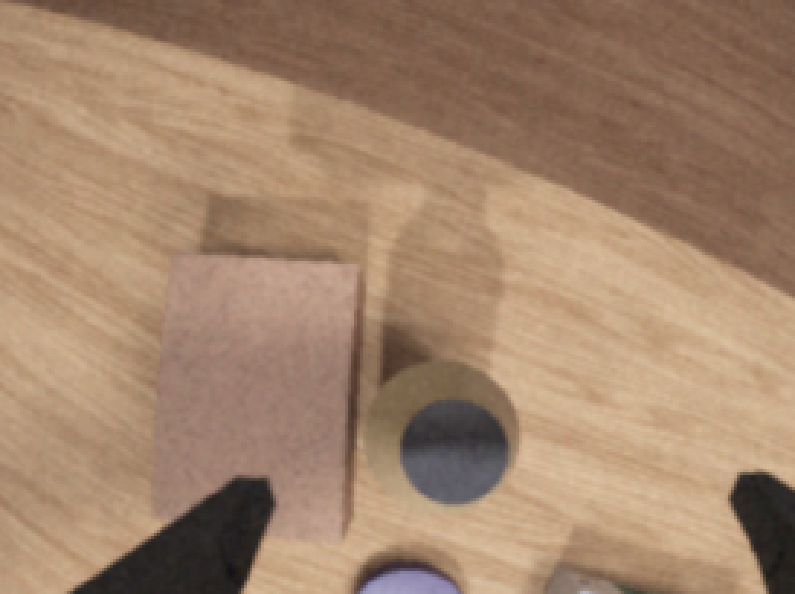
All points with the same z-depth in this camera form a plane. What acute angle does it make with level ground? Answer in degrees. 10
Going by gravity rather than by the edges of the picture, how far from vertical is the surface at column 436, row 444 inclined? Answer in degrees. 90
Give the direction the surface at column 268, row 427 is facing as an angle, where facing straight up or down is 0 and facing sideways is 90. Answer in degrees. 0
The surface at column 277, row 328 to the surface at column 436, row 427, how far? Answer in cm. 12.1
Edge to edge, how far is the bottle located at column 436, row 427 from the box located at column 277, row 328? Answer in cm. 1.1
